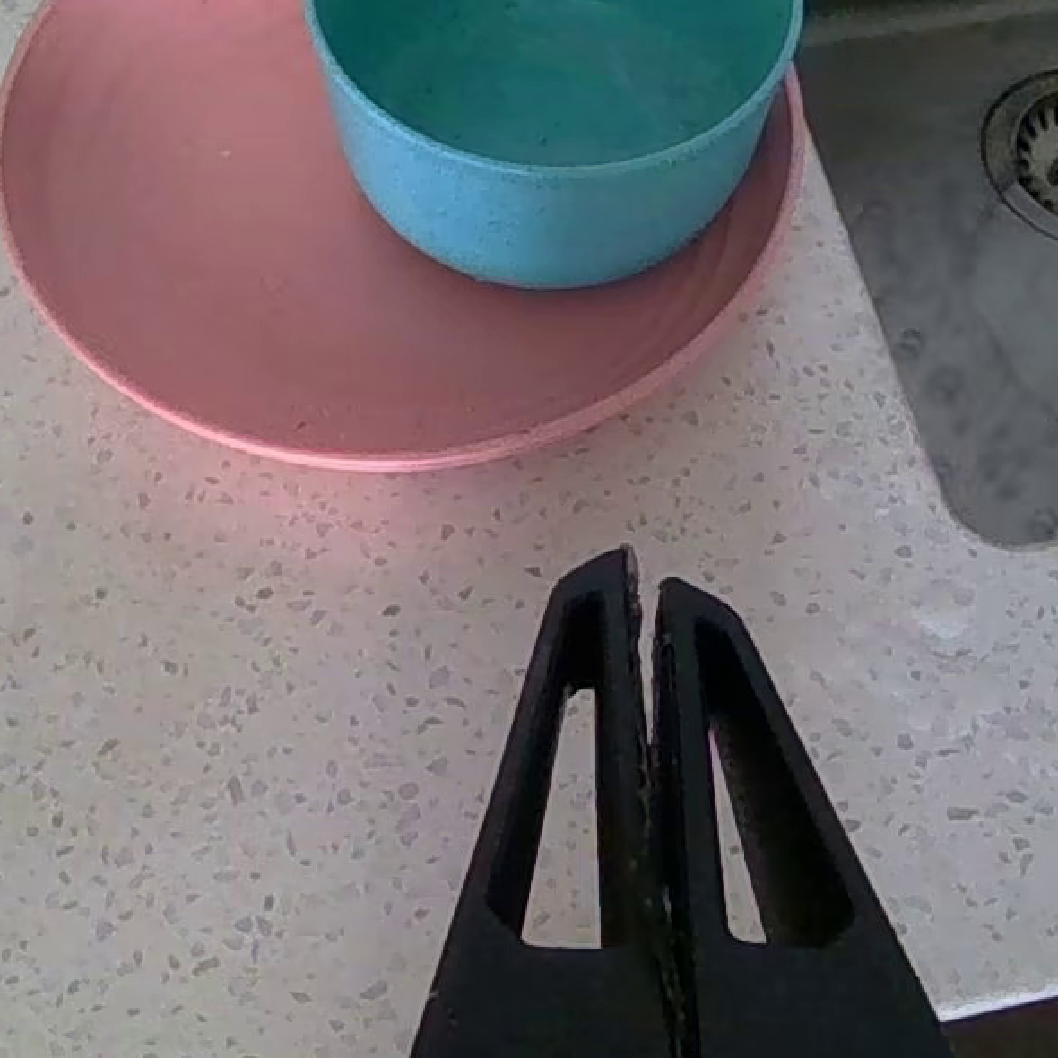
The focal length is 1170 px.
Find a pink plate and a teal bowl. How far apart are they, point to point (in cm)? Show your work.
Pink plate: at (226, 282), depth ≈ 29.6 cm
Teal bowl: at (546, 108), depth ≈ 31.1 cm
Offset in the image plane ≈ 9.6 cm
Depth offset = 31.1 - 29.6 = 1.5 cm
Distance = √(offset in the image plane² + depth offset²) = √(9.6² + 1.5²) = 9.7 cm
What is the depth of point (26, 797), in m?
0.263
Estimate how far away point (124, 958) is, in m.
0.251
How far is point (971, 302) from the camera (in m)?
0.311
